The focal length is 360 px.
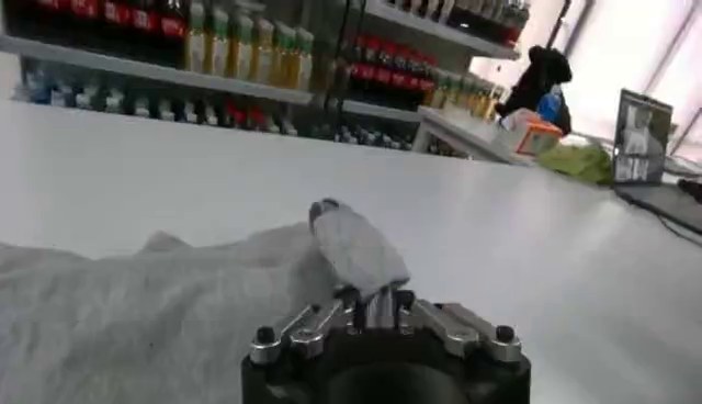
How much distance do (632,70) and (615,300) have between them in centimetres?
386.2

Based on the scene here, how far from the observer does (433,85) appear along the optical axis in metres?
1.565

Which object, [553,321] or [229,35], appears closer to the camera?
[553,321]

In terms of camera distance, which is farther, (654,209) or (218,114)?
(218,114)

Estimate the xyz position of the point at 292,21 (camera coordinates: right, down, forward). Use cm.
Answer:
(-25.3, -78.4, 152.6)

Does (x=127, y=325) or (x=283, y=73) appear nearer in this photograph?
(x=127, y=325)

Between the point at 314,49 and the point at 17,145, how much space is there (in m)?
1.102

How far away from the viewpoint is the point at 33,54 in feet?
3.186

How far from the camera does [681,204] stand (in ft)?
2.935

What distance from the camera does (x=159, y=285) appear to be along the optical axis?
22.9cm

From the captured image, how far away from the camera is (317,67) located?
4.325ft

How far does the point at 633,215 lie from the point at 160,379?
0.896 m

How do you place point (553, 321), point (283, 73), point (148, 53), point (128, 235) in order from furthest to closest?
point (283, 73), point (148, 53), point (553, 321), point (128, 235)

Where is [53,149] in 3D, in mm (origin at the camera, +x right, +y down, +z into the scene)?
(-304, -58, 365)

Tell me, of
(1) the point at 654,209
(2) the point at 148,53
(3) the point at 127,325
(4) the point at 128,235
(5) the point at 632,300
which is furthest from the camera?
(2) the point at 148,53

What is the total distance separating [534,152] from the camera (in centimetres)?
108.1

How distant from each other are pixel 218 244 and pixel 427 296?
18.0cm

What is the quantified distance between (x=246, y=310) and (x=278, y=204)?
0.174 meters

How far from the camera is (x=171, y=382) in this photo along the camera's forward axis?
185 mm

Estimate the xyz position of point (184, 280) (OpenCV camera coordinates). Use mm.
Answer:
(-109, 48, 236)

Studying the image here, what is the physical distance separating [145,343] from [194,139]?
35.1 centimetres

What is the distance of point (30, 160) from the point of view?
336mm

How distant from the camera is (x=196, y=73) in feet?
3.788
